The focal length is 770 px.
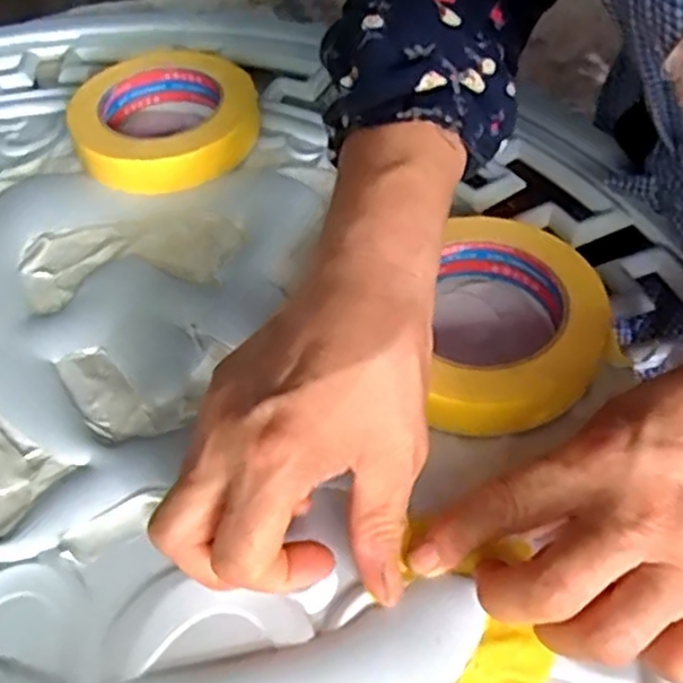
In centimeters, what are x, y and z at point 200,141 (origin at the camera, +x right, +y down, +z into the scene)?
(-8.5, -12.0, 45.2)

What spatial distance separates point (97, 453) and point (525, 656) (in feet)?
0.645

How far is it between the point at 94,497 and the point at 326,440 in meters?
0.121

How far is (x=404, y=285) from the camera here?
28.6 centimetres

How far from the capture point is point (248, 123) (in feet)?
1.540

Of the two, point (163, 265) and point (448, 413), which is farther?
point (163, 265)

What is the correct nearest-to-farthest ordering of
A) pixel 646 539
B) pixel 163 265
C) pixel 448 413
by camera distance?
pixel 646 539 < pixel 448 413 < pixel 163 265

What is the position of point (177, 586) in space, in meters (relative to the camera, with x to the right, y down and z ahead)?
(-0.065, 0.096, 0.303)

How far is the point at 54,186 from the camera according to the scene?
47.5 centimetres

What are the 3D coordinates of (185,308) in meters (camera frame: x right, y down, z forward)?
(-0.082, -0.018, 0.397)

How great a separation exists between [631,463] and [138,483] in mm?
198

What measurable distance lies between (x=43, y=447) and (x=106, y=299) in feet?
0.301

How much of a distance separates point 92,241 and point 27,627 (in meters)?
0.224

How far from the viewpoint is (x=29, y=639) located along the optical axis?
0.291 meters

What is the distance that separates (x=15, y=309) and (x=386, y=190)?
0.224 meters

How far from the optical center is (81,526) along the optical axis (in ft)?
1.047

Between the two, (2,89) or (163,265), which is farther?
(2,89)

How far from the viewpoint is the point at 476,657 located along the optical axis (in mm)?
282

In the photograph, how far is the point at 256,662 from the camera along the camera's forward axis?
0.933 ft

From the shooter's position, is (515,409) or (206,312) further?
(206,312)

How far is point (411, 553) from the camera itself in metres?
0.303

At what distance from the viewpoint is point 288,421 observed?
0.263m

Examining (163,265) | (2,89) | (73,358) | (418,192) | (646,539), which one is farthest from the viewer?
(2,89)
